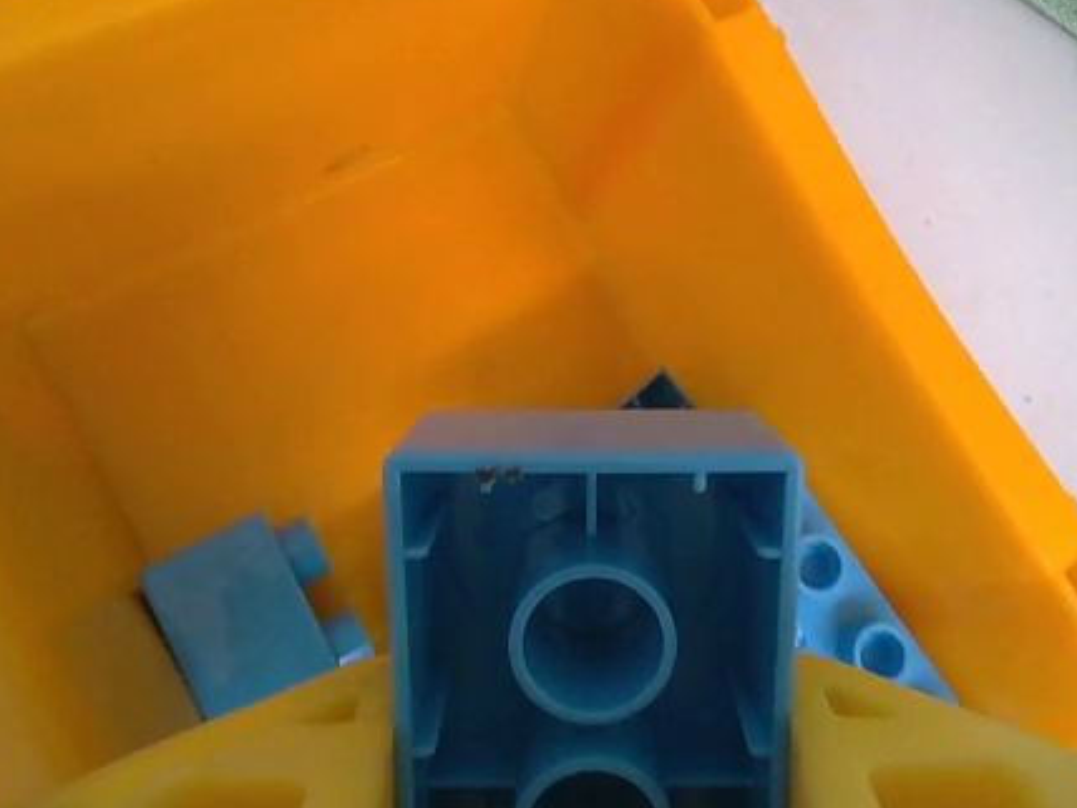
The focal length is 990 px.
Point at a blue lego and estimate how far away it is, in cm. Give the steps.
Position in the image: (590, 565)
Endpoints: (396, 679), (791, 679)
Apparent size = 791 - 396 = 395 px
Physical size ≈ 3.0 cm
Distance from the camera = focal length × physical size / apparent size = 990 × 3.0 / 395 = 7.5 cm
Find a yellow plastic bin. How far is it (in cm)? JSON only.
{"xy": [149, 225], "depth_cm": 16.1}
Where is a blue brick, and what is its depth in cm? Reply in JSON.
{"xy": [227, 597], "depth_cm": 14.2}
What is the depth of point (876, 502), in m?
0.148
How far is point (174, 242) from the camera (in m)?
0.173
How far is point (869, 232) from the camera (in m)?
0.128
